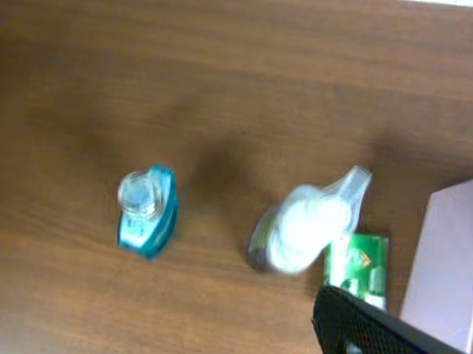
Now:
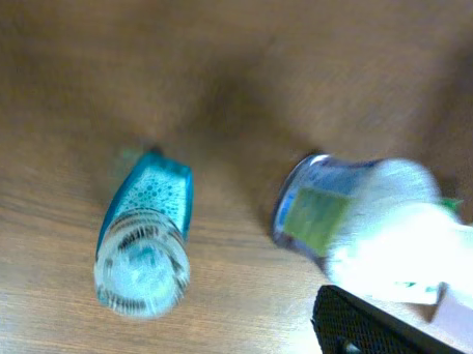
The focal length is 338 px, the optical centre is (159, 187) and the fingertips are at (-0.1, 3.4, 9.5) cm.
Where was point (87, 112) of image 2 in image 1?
[122, 170]
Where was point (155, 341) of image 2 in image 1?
[157, 343]
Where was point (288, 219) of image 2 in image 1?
[255, 240]
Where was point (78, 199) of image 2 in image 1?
[108, 225]
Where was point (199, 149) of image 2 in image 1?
[196, 198]
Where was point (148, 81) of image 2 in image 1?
[163, 154]
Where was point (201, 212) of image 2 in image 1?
[195, 241]
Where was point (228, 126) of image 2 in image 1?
[215, 183]
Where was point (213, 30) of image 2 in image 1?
[206, 127]
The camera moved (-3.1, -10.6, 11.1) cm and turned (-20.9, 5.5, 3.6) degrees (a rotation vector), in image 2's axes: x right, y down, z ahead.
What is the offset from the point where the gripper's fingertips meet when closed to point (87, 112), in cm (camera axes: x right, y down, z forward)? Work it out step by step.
Match in image 1: (122, 170)
Lens distortion: small
Corrected for the turn = (122, 170) rotated by (20.9, -5.5, -3.6) degrees = (78, 40)
Disparity in y = 40 − 112 = -72 px
Pixels from centre = 40 − 187 = -147 px
Depth = (focal length × move down − pixels from centre × move ahead) ÷ disparity = (338 × (-10.6) − (-147) × 11.1) ÷ (-72) = (-3582.8 − (-1631.7)) ÷ (-72) = -1951.1 ÷ (-72) = 27.1 cm
Right of the camera = (x − centre x) × depth ÷ focal length = (87 − 159) × 27.1 ÷ 338 = -5.8 cm
Down from the camera = (y − centre y) × depth ÷ focal length = (112 − 187) × 27.1 ÷ 338 = -6.0 cm
Offset = (right, down, depth) − fingertips = (-5.8, -6.0, 27.1) − (-0.1, 3.4, 9.5) = (-5.7, -9.4, 17.6) cm
If I closed now, would that point be between the fingertips? no
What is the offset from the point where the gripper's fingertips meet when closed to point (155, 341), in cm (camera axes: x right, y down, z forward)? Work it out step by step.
Match in image 1: (157, 343)
Lens distortion: small
Corrected for the turn = (157, 343) rotated by (20.9, -5.5, -3.6) degrees = (131, 211)
Disparity in y = 211 − 341 = -130 px
Pixels from centre = 211 − 187 = 24 px
Depth = (focal length × move down − pixels from centre × move ahead) ÷ disparity = (338 × (-10.6) − 24 × 11.1) ÷ (-130) = (-3582.8 − 266.4) ÷ (-130) = -3849.2 ÷ (-130) = 29.6 cm
Right of the camera = (x − centre x) × depth ÷ focal length = (155 − 159) × 29.6 ÷ 338 = -0.4 cm
Down from the camera = (y − centre y) × depth ÷ focal length = (341 − 187) × 29.6 ÷ 338 = 13.5 cm
Offset = (right, down, depth) − fingertips = (-0.4, 13.5, 29.6) − (-0.1, 3.4, 9.5) = (-0.3, 10.1, 20.1) cm
If I closed now, would that point be between the fingertips? no
